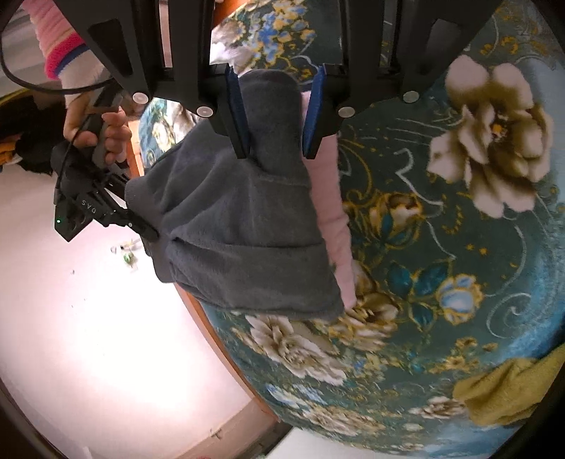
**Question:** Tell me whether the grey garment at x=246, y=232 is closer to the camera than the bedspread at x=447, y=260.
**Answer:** yes

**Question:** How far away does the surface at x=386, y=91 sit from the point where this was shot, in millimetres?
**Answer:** 63 millimetres

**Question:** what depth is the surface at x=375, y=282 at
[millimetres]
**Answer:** 249 millimetres

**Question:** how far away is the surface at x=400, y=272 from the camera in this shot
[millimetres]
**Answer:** 224 millimetres

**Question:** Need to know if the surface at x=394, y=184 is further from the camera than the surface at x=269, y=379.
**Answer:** no

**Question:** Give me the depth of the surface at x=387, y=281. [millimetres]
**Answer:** 238 millimetres

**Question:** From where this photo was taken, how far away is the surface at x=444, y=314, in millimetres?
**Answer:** 199 millimetres

